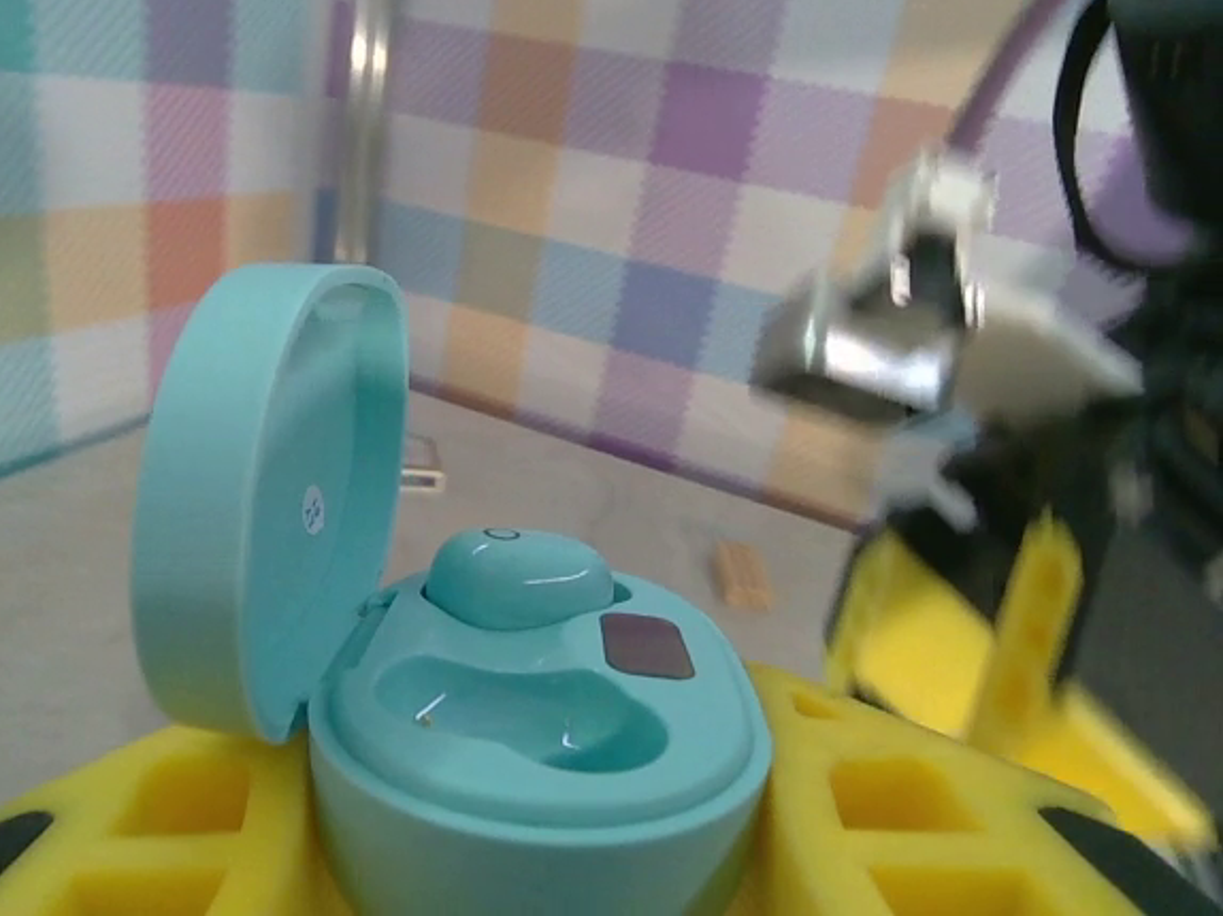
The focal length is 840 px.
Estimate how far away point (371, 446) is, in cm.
9.6
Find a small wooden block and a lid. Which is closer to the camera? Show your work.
Small wooden block: pixel (742, 574), depth: about 57.2 cm
Lid: pixel (312, 542), depth: about 8.3 cm
Comparison: 8.3 < 57.2
Closer to the camera: lid
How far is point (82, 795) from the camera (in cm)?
6.2
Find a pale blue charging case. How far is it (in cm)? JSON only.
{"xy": [537, 733], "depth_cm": 7.2}
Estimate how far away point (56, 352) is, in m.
0.604
